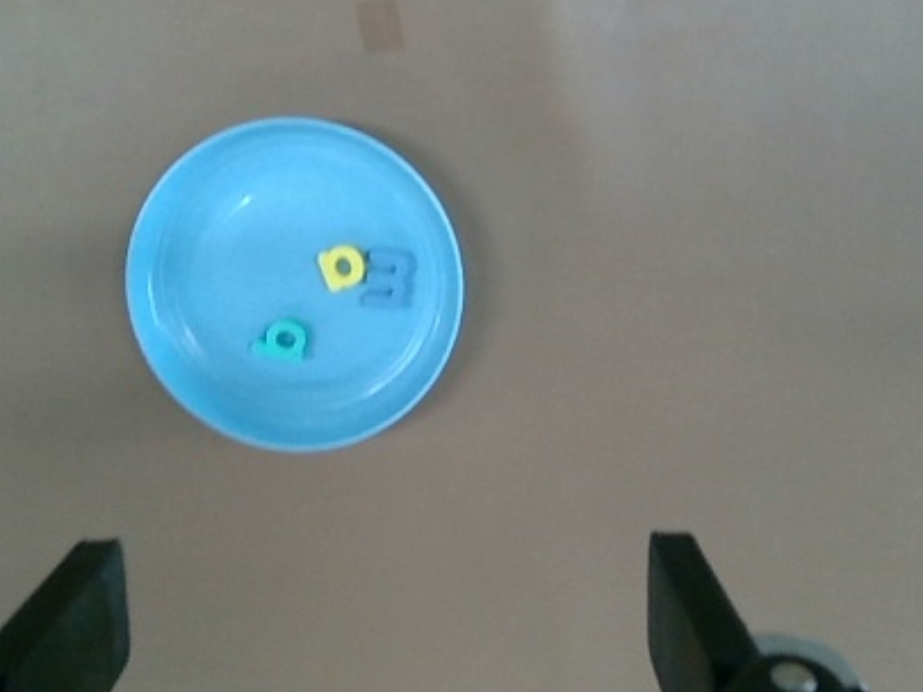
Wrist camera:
Along the camera's viewing axis, the blue plate at column 201, row 349 is 54.0 centimetres out.
Relative to the gripper, the teal letter at column 283, row 338 is on the left.
The gap between the jaw tips and the blue letter at column 388, row 274 is about 36.8 centimetres.
The sideways and vertical offset from the gripper's axis to the yellow letter at column 342, row 265 is 5.3 centimetres to the left and 0.3 centimetres up.
For alignment with the blue plate at column 201, row 349, the direction of travel is left.
The approach depth from the fingertips to the yellow letter at column 342, row 265 is about 36.8 centimetres.
